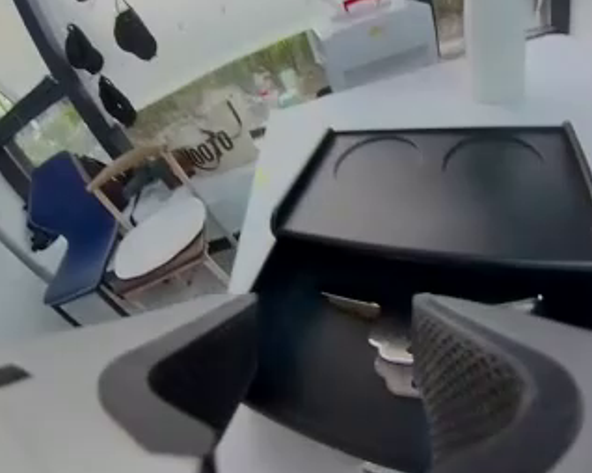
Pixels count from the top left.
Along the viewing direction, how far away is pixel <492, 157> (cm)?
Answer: 19.0 centimeters
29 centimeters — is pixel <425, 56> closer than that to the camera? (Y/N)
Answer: N
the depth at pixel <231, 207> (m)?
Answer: 1.268 meters
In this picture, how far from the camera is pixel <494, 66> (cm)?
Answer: 28.2 centimeters
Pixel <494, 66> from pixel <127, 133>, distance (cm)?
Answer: 164.1 centimeters
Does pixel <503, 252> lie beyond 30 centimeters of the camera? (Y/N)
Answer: N
